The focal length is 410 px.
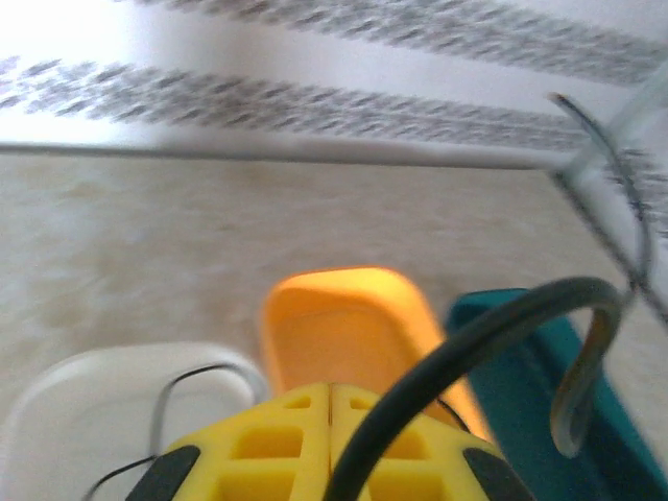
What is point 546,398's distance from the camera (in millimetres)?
448

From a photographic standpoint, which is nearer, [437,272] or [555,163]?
[437,272]

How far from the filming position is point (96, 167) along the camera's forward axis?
1.510ft

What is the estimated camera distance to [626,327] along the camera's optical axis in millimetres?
561

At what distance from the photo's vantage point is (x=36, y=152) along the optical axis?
449 millimetres

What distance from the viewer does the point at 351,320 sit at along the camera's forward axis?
0.433 metres

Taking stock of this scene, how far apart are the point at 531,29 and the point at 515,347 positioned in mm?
396

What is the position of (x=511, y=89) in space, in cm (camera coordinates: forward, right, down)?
(58.5, 26.6, -23.7)

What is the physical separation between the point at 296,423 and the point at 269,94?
0.476m

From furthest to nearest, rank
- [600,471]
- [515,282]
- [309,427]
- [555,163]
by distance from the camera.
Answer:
1. [555,163]
2. [515,282]
3. [600,471]
4. [309,427]

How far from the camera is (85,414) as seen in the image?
0.312 metres

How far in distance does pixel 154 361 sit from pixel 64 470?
9.6 centimetres

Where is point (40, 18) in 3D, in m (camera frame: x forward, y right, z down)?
(0.365, -0.258, -0.212)

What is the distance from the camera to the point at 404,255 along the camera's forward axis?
518 mm

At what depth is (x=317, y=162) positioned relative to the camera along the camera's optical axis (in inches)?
23.52

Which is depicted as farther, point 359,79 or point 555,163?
point 555,163

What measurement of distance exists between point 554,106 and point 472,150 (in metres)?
0.138
